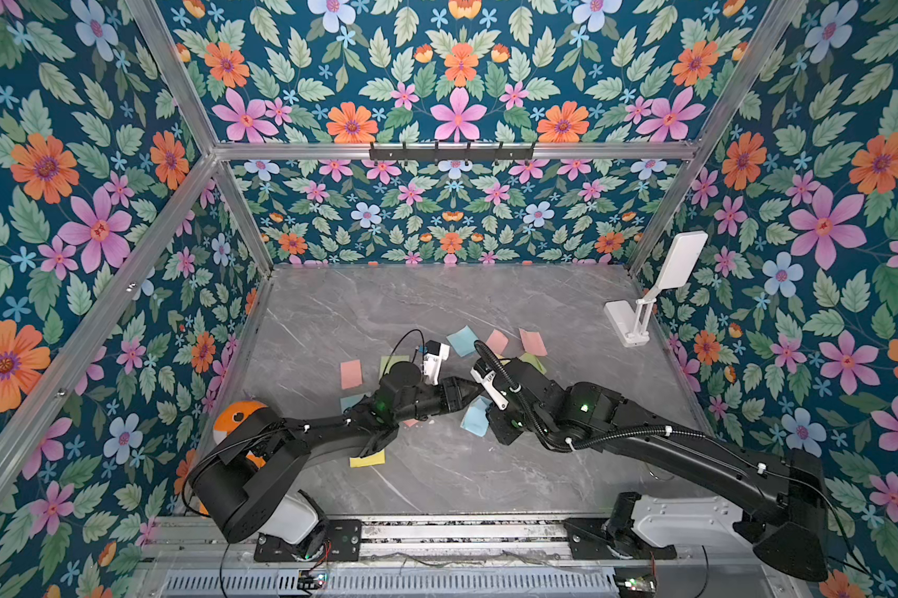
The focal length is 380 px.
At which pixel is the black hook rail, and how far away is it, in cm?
(404, 155), 93.5 cm
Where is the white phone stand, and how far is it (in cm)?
(627, 321), 106.2 cm
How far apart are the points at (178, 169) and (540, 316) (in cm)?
97.6
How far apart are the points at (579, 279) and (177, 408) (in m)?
1.127
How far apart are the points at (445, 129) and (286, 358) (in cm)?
70.8
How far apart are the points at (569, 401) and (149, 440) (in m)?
0.809
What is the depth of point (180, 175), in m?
0.862
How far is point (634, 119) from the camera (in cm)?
90.6
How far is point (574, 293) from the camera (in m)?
1.169
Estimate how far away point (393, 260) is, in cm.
125.5
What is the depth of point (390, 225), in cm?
114.8
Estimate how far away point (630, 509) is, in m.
0.651
